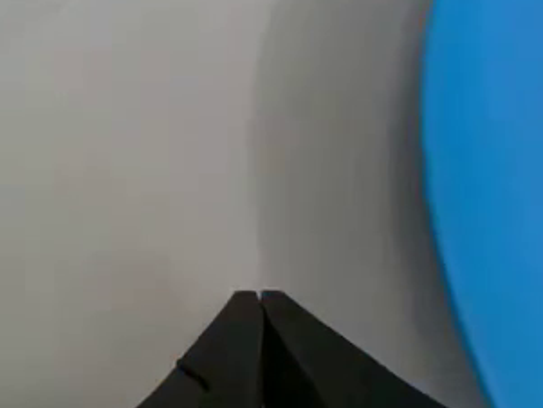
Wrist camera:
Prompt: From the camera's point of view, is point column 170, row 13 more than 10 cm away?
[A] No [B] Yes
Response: B

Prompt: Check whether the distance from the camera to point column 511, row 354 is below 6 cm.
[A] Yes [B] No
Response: B

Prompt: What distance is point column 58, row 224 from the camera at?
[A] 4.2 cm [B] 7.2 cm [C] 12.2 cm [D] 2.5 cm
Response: C

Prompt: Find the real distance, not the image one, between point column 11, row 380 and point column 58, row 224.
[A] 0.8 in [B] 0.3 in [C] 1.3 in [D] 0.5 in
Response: C

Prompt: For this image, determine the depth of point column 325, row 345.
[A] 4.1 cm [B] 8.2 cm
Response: B

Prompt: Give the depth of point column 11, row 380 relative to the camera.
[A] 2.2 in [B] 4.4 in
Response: B

